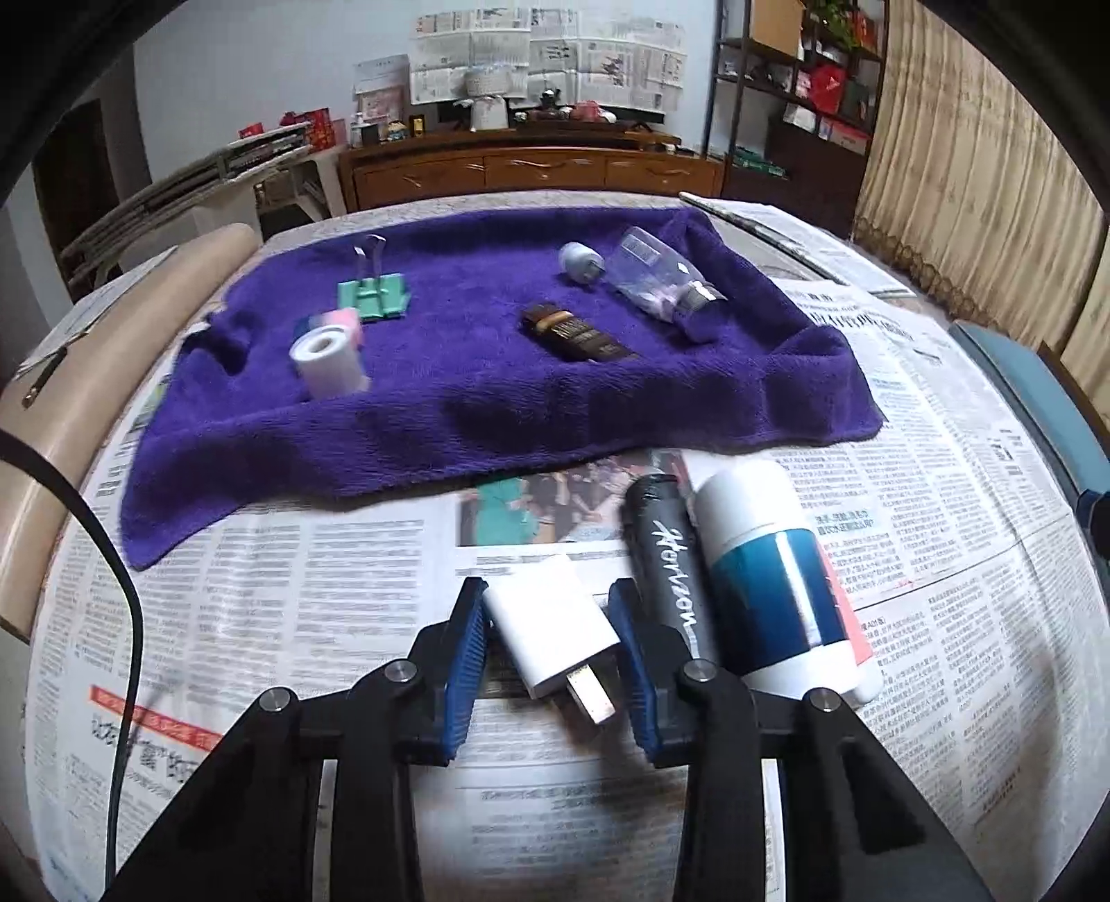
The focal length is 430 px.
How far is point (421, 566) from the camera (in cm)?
13.6
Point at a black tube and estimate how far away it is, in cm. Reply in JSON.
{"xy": [668, 568], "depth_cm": 12.4}
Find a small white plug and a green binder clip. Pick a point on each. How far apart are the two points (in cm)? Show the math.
Small white plug: pixel (549, 622), depth ≈ 9.7 cm
Green binder clip: pixel (379, 295), depth ≈ 21.9 cm
Gap in the image plane ≈ 17.3 cm
Depth gap = 21.9 - 9.7 = 12.2 cm
Total distance = √(gap in the image plane² + depth gap²) = √(17.3² + 12.2²) = 21.2 cm
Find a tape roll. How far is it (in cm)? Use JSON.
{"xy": [325, 355], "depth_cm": 15.6}
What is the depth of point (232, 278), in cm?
32.3
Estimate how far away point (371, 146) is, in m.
1.352
